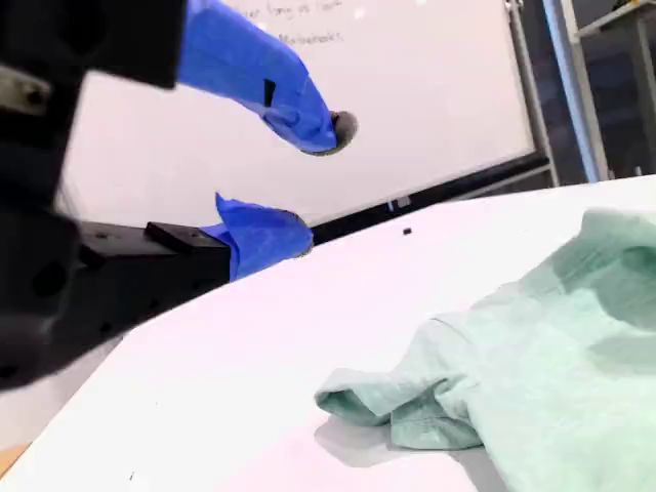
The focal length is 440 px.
Find the sleeve and give the pixel.

[394, 404]

